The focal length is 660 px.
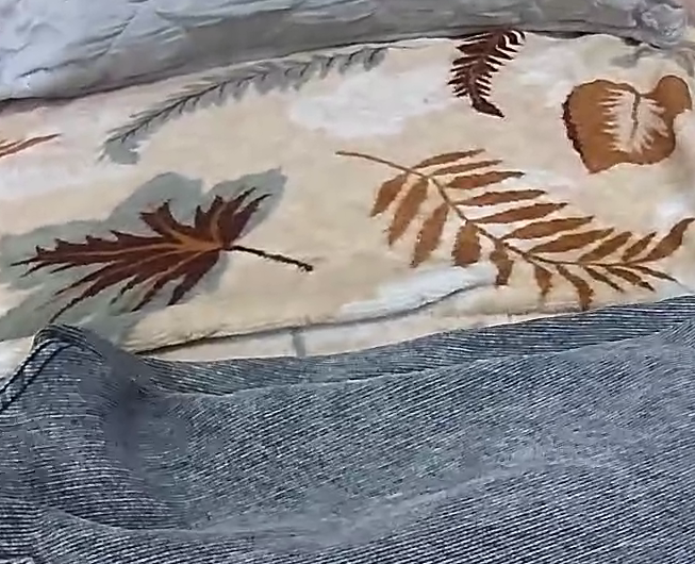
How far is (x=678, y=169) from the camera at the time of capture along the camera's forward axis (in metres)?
0.364

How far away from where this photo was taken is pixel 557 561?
0.511ft

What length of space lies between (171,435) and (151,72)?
340mm

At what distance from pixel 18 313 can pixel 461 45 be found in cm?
39.0

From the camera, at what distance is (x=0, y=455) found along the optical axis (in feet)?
0.578

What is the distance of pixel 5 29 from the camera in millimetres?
445

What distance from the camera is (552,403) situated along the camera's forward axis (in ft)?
0.648

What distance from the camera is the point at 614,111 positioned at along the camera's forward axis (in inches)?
17.28

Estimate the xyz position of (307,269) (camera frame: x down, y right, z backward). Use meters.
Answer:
(-0.005, -0.017, -0.282)

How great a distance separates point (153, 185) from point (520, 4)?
35.5cm

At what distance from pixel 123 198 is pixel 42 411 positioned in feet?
0.551

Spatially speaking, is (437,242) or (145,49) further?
(145,49)

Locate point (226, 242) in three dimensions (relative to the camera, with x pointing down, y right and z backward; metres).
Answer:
(-0.019, -0.056, -0.299)

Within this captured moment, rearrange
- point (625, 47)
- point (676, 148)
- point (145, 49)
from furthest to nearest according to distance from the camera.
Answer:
point (625, 47)
point (145, 49)
point (676, 148)

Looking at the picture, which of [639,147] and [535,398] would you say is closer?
[535,398]

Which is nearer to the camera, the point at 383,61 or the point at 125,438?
the point at 125,438

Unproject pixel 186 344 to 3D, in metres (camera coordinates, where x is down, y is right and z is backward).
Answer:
(0.022, -0.062, -0.245)

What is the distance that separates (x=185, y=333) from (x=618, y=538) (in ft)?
0.551

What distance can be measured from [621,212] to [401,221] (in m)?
0.123

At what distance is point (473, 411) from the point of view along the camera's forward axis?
197 mm

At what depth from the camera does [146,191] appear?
0.337m

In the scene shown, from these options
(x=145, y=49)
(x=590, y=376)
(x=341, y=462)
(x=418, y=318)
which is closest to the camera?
(x=341, y=462)

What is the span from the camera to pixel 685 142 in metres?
0.368
